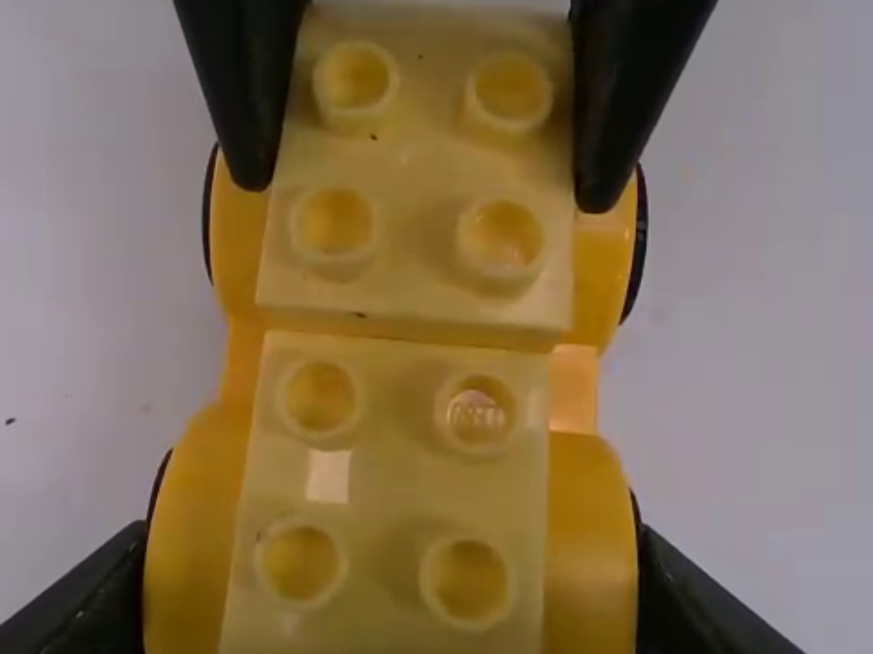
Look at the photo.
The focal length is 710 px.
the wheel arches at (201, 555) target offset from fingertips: left by 2 cm / up by 2 cm / back by 1 cm
